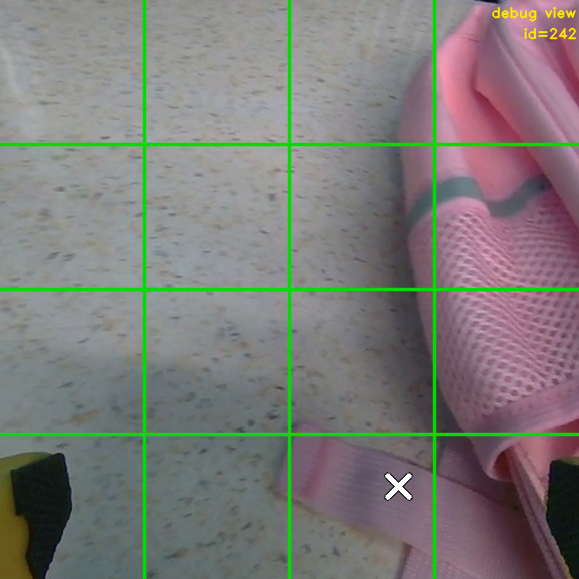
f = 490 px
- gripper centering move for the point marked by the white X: 0.033 metres right, then 0.061 metres down.
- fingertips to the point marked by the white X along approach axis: 0.055 metres.
